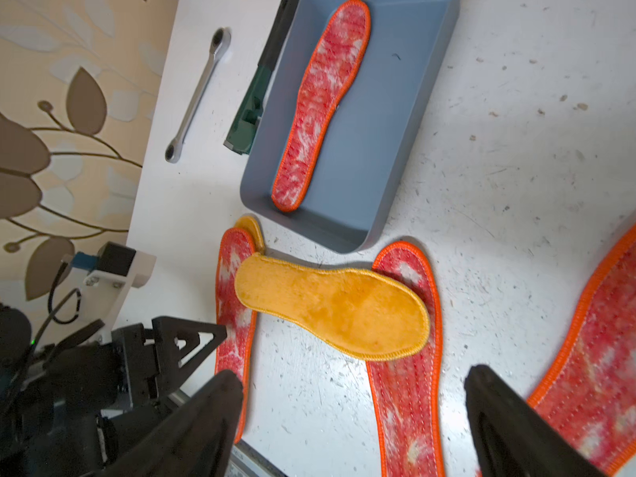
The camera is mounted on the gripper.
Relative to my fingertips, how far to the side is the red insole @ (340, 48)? 0.012 m left
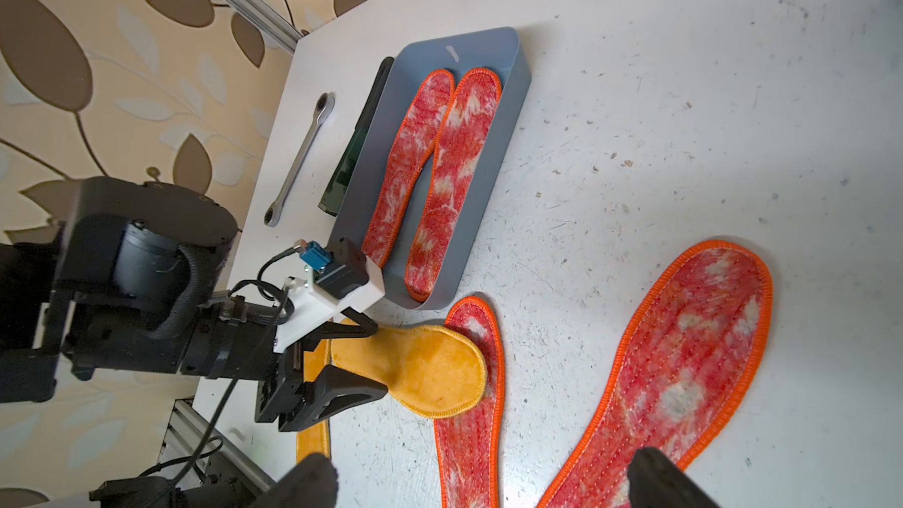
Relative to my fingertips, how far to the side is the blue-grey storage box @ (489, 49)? 0.011 m right
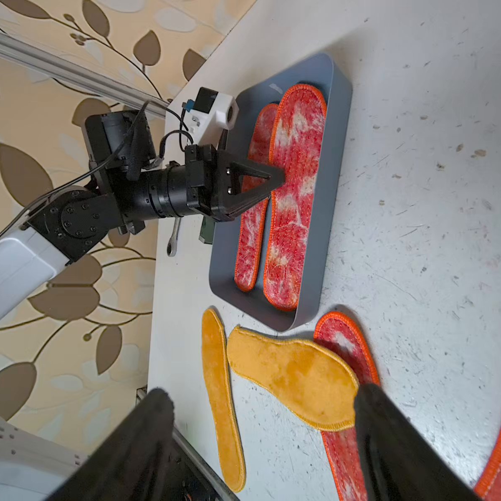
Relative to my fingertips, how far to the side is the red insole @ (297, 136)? 0.043 m right
